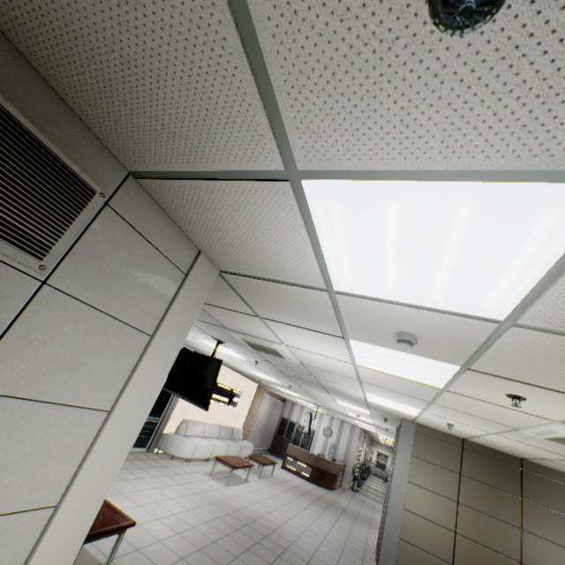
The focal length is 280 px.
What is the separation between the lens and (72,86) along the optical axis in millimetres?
1134

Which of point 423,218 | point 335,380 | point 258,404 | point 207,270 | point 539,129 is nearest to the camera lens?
point 539,129

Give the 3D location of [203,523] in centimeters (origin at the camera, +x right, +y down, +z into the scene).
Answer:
(-159, 486, 568)

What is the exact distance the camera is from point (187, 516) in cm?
575

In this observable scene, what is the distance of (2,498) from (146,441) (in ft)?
29.3

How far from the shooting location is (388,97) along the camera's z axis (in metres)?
0.77

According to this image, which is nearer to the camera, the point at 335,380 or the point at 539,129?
the point at 539,129

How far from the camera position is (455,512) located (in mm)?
5531

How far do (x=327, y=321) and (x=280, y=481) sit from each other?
39.2 ft

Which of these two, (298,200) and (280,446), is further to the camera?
(280,446)

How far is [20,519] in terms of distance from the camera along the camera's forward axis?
4.48 ft

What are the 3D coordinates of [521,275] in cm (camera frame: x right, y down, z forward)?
(101, -3, 119)

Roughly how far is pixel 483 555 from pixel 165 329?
7205 mm

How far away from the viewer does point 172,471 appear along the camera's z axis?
310 inches

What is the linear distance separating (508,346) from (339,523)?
10.4 m

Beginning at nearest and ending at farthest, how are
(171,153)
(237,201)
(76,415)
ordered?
(171,153) < (237,201) < (76,415)

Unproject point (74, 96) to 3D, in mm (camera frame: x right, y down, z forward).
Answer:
(-870, -777, 1182)

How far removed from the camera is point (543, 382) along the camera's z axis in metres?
2.07

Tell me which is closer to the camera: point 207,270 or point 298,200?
point 298,200

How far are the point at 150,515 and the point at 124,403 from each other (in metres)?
5.20

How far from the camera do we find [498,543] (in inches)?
204

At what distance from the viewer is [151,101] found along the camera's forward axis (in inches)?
41.9

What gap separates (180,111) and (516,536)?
813 centimetres
